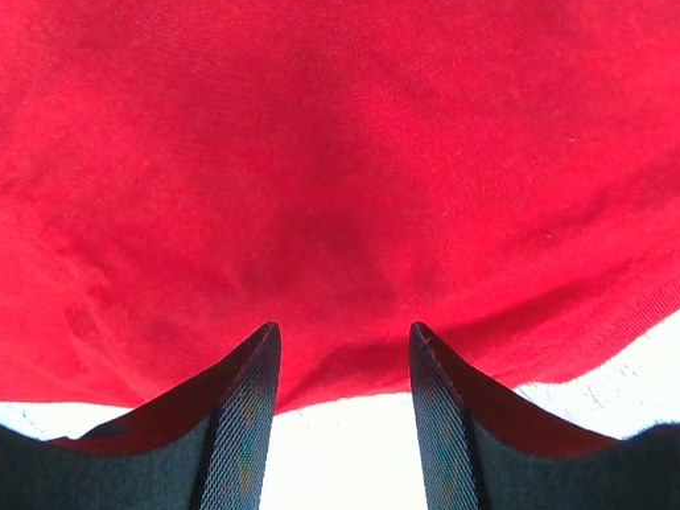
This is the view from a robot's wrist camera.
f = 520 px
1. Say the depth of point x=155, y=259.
roughly 6.4 inches
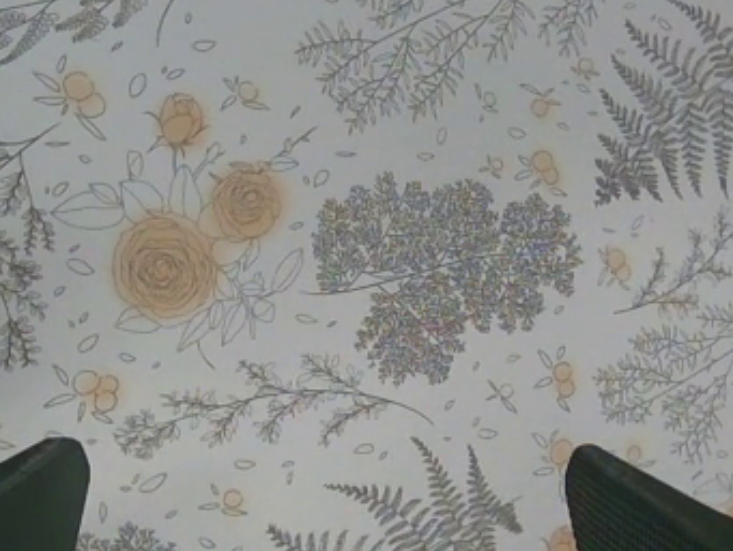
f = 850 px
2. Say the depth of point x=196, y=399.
roughly 12.5 inches
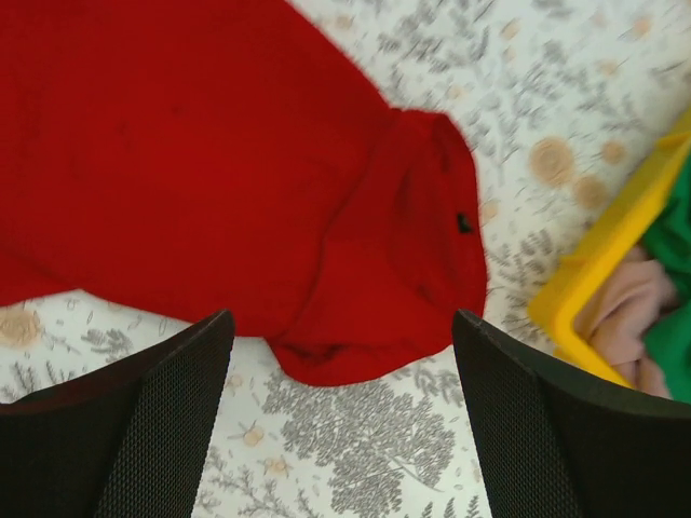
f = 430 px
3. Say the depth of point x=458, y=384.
roughly 12.9 inches
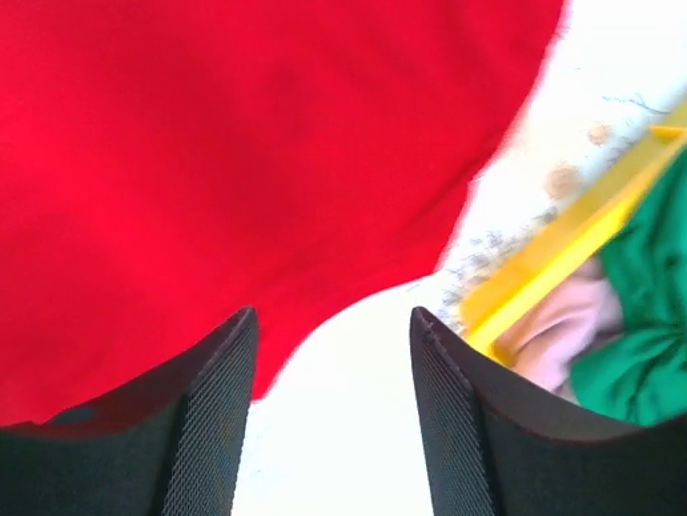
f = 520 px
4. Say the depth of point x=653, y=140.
roughly 13.1 inches
